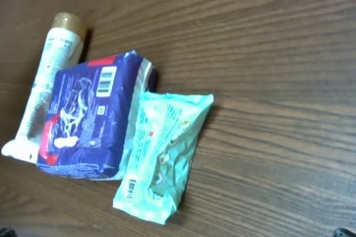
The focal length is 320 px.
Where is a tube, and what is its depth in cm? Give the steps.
Position in the image: (48, 82)
Edges: (18, 159), (75, 16)
Apparent size = sqrt((75 - 18)**2 + (159 - 16)**2) = 154 px
Actual size ~ 19.5 cm
Depth = focal length * actual size / apparent size = 320 * 19.5 / 154 = 40.5 cm
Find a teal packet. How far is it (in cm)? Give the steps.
Position in the image: (160, 154)
Edges: (139, 218), (178, 95)
Apparent size = sqrt((178 - 139)**2 + (218 - 95)**2) = 129 px
Actual size ~ 12.4 cm
Depth = focal length * actual size / apparent size = 320 * 12.4 / 129 = 30.8 cm
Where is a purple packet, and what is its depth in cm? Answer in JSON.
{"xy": [88, 112], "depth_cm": 32.6}
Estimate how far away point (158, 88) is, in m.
0.36
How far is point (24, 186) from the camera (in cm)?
45.4
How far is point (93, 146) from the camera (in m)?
0.31
